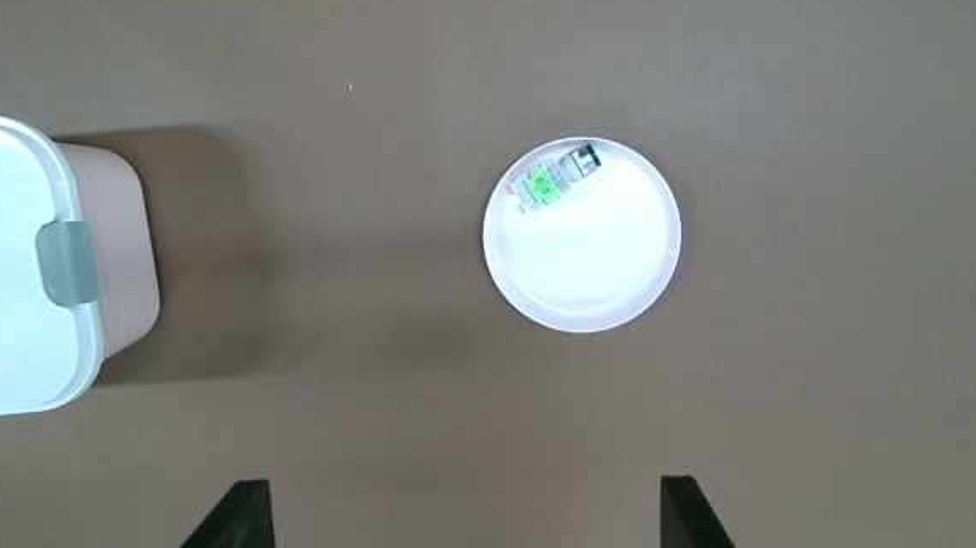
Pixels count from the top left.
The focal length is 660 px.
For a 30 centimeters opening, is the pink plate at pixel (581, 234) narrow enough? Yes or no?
yes

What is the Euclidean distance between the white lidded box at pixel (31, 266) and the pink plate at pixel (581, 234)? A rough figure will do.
Approximately 46 centimeters.

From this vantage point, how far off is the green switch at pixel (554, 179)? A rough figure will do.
Around 60 centimeters.

